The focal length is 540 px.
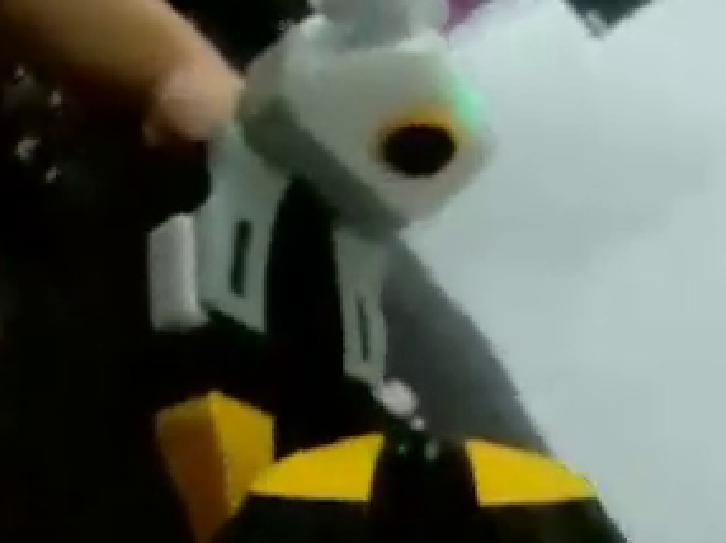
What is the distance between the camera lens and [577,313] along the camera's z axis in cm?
81.5

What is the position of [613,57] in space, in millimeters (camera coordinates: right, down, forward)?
(583, -495, 1093)

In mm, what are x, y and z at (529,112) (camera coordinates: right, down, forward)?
(381, -362, 1161)

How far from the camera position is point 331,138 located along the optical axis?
6.29 inches

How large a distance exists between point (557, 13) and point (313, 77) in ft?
4.796

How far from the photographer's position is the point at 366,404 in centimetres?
16.8

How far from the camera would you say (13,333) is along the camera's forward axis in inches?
4.75

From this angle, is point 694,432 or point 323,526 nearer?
point 323,526

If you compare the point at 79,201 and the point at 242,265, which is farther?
the point at 79,201

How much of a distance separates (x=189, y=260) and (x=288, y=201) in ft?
0.159

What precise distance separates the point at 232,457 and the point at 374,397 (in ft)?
0.223

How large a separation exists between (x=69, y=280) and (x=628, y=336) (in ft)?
2.511

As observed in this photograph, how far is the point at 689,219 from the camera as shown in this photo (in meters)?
0.761

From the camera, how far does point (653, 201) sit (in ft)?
2.716

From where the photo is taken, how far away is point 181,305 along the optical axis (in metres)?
0.127

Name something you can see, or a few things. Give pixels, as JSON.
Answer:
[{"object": "dark earphone", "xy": [425, 460]}]

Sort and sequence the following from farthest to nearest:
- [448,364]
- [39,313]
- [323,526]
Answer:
1. [448,364]
2. [39,313]
3. [323,526]

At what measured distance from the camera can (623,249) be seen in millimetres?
820
